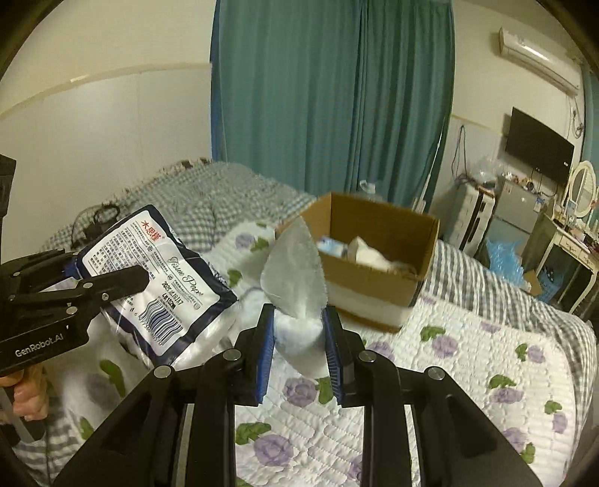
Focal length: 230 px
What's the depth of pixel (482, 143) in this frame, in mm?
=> That's 1317 mm.
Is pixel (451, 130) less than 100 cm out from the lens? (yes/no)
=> no
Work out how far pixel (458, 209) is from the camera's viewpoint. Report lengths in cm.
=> Looks like 145.3 cm.
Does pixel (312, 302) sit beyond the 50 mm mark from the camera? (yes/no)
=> yes
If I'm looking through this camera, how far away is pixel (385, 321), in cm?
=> About 29.3 cm from the camera.
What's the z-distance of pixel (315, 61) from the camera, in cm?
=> 122.2 cm or so.
